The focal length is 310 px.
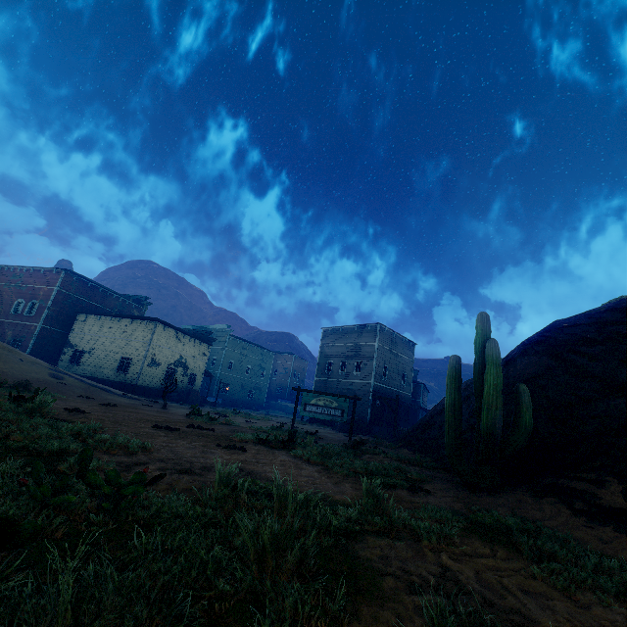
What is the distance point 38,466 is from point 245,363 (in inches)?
2124

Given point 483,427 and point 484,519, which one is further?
point 483,427

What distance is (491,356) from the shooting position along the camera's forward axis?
22.7 feet

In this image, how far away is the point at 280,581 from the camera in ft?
6.37

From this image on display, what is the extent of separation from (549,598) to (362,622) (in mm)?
1911

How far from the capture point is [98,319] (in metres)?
32.2

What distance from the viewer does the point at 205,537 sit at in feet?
7.77

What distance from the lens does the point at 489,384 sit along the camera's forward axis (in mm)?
6750

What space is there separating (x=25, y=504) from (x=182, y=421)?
1054 cm

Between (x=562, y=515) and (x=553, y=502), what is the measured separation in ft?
1.34

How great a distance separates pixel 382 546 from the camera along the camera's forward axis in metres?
3.02

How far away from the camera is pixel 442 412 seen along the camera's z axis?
14.2 metres

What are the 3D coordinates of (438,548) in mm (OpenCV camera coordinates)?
(1282, 2409, 3219)

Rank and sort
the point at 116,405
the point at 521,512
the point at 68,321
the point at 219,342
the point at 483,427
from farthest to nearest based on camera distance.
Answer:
the point at 219,342 > the point at 68,321 > the point at 116,405 > the point at 483,427 > the point at 521,512

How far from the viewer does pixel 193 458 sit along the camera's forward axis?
5.39 m

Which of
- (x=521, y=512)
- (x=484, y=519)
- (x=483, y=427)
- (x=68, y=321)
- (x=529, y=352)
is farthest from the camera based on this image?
(x=68, y=321)

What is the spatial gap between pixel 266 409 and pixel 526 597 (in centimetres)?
6441

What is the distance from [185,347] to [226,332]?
58.2 ft

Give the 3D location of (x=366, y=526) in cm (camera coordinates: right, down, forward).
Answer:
(57, 229, 338)

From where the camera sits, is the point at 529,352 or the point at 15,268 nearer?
the point at 529,352

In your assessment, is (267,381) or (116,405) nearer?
(116,405)

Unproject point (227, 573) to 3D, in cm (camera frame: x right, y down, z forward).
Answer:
(-55, 168, 202)

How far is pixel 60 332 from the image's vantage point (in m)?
33.0
